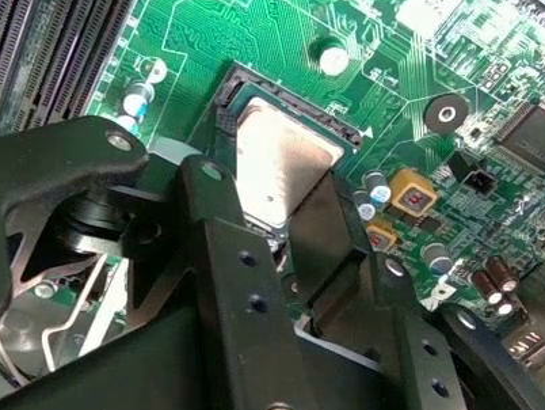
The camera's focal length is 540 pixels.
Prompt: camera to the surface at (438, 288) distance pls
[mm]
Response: 192 millimeters

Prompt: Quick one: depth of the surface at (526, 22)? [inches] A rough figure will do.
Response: 6 inches

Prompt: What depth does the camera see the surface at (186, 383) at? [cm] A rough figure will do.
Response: 7 centimeters

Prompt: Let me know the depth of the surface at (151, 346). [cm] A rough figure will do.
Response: 7 centimeters

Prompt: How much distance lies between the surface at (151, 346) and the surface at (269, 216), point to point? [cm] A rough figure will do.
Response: 9 centimeters

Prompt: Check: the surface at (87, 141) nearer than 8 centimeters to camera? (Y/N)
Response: N

